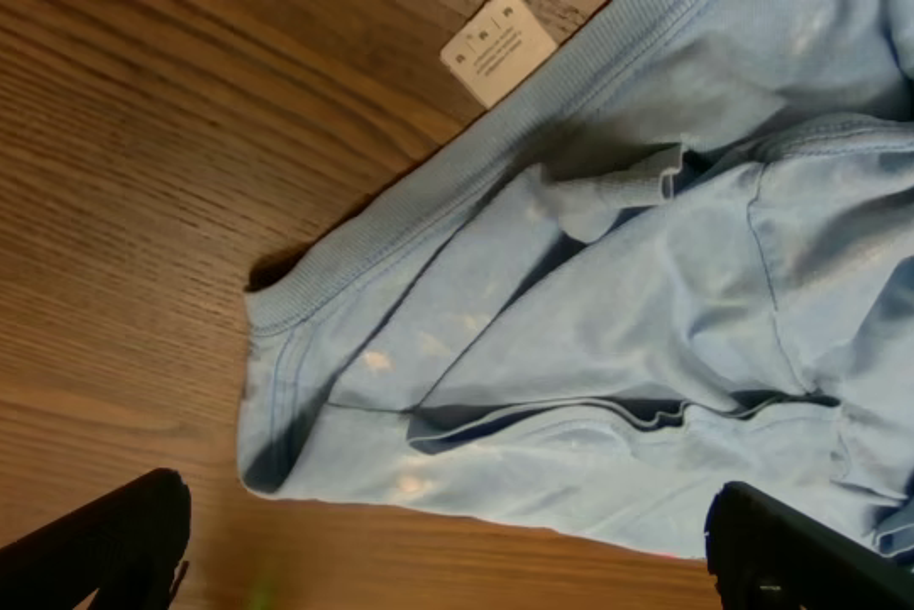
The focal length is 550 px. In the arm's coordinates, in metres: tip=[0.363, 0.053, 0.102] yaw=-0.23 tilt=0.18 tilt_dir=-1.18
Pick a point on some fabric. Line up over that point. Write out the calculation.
Fabric: at (647, 307)
Where the gripper would land: (416, 223)
Offset right in the image ≈ 0.087 m
Offset up in the image ≈ -0.037 m
Image right, in the arm's axes = (cos(yaw), sin(yaw)) = (cos(-0.23), sin(-0.23)) = (0.974, -0.228)
Image up, in the arm's axes = (-sin(yaw), cos(yaw)) = (0.228, 0.974)
Move = offset right * image right + offset up * image up = 0.087 * (0.974, -0.228) + (-0.037) * (0.228, 0.974) = (0.076, -0.056) m
Target = tip + move = (0.363, 0.053) + (0.076, -0.056) = (0.439, -0.003) m
Length of the move = sqrt(0.076^2 + (-0.056)^2) = 0.094 m
Lined up before moving (within 0.02 m)? 0.094 >= 0.02, so no
